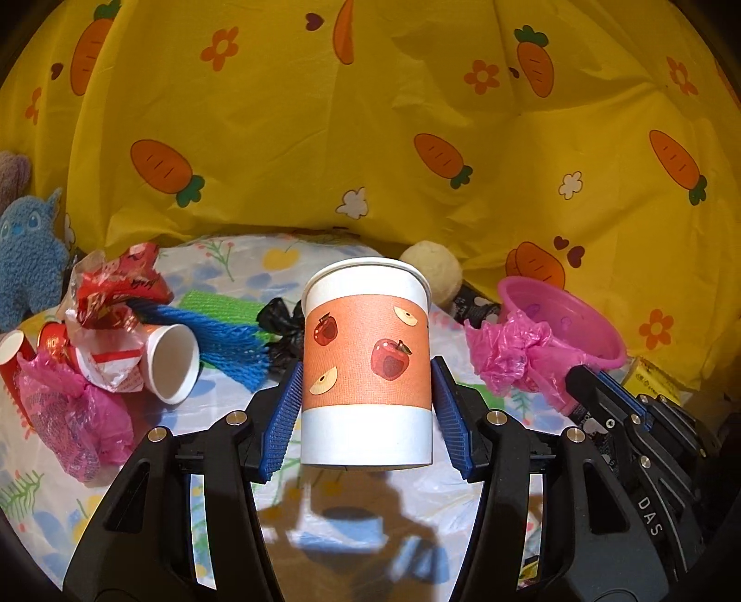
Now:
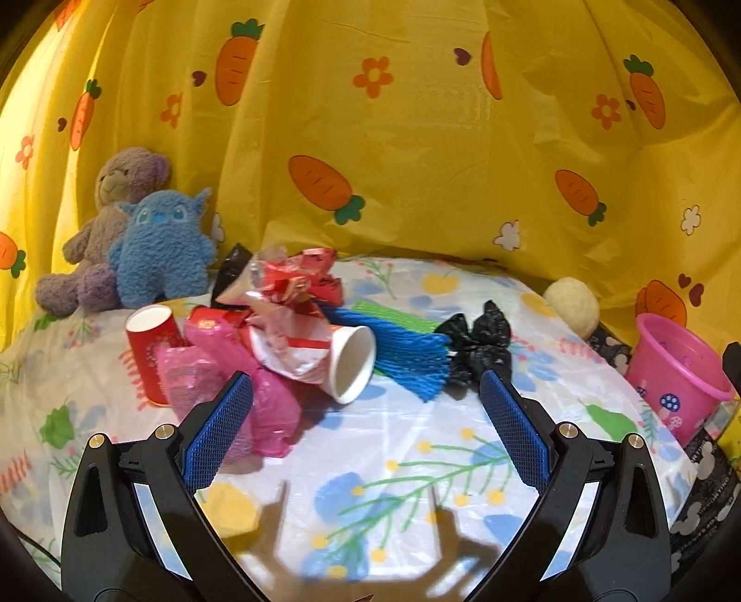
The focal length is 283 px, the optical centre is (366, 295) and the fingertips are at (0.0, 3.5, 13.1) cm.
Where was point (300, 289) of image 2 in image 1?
[94, 307]
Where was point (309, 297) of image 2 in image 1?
[108, 309]
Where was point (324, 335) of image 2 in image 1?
[135, 343]
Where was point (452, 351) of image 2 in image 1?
[279, 336]
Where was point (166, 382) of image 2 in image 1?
[27, 411]
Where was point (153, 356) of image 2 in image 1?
[17, 386]
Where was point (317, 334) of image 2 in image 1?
[126, 344]
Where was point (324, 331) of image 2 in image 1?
[134, 339]
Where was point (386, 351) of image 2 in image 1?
[210, 343]
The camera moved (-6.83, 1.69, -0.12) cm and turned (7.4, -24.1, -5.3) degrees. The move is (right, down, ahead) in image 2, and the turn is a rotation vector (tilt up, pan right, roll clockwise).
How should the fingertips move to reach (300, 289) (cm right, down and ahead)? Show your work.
In image 1: (94, 307)
Lens distortion: too large to triangulate
Depth by eye ≈ 17.4 cm
Right of the camera = (x - centre x) × depth / focal length = (300 - 366) × 17.4 / 283 = -4.1 cm
Down from the camera = (y - centre y) × depth / focal length = (289 - 295) × 17.4 / 283 = -0.4 cm
From the fingertips = (right, down, depth) - fingertips = (-4.1, -0.4, 17.4) - (0.0, 3.5, 13.1) = (-4.1, -3.9, 4.3) cm
Is that point where the fingertips would close? no
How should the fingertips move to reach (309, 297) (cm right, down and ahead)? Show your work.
In image 1: (108, 309)
Lens distortion: too large to triangulate
Depth by eye ≈ 18.9 cm
Right of the camera = (x - centre x) × depth / focal length = (309 - 366) × 18.9 / 283 = -3.8 cm
Down from the camera = (y - centre y) × depth / focal length = (297 - 295) × 18.9 / 283 = 0.1 cm
From the fingertips = (right, down, depth) - fingertips = (-3.8, 0.1, 18.9) - (0.0, 3.5, 13.1) = (-3.8, -3.4, 5.8) cm
Is that point where the fingertips would close? no
